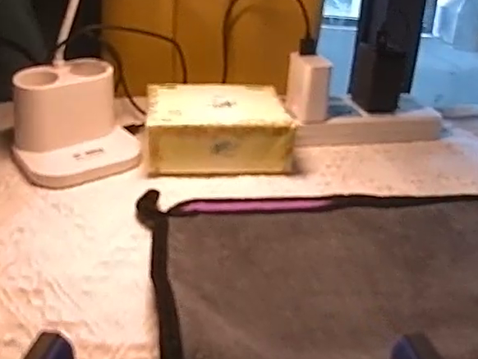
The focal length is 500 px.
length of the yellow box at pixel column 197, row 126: 11.9 cm
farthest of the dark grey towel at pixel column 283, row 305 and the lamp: the lamp
